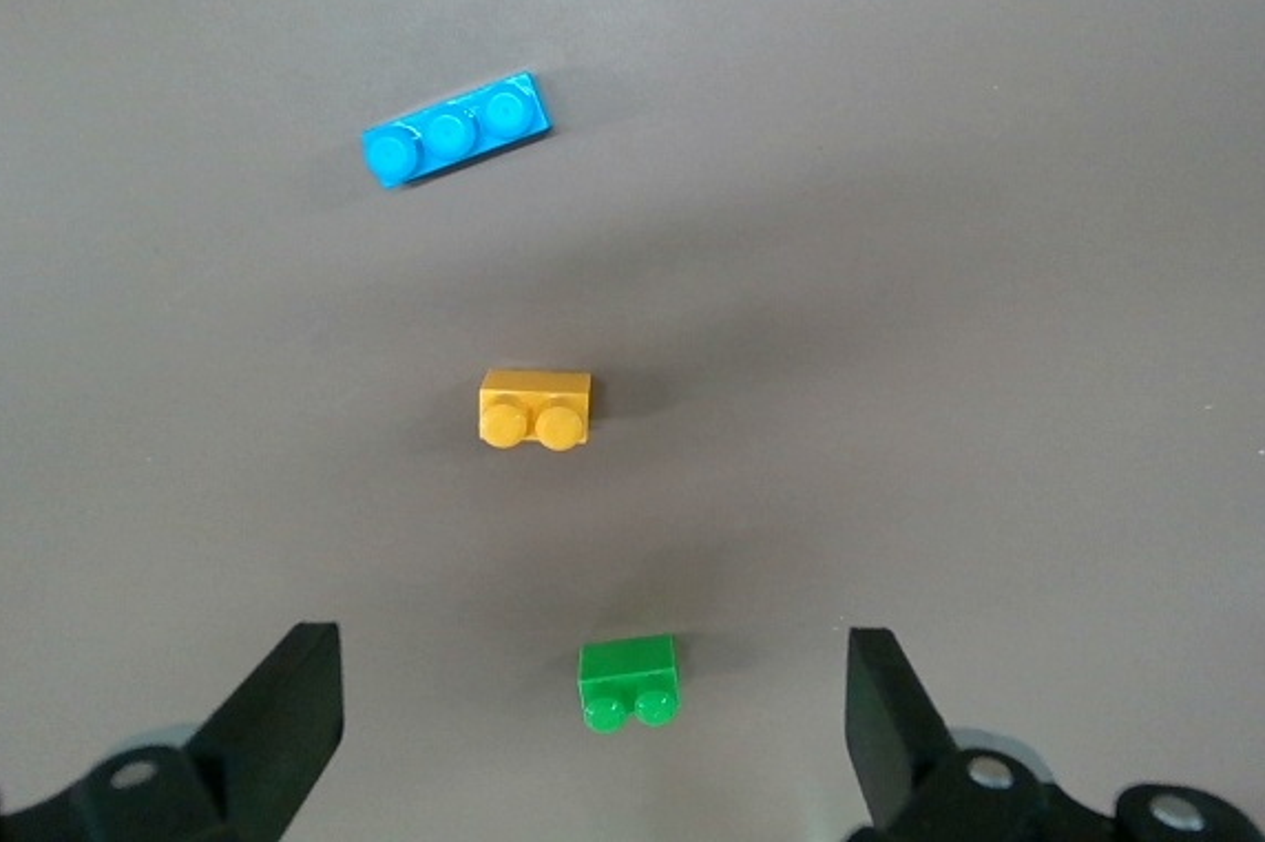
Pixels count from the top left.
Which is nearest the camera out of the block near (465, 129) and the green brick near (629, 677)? block
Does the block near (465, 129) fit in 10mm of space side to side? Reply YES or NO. NO.
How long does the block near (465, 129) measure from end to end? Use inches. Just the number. 3.7
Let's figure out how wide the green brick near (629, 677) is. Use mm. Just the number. 61
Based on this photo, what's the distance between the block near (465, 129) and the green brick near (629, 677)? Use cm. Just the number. 34.9
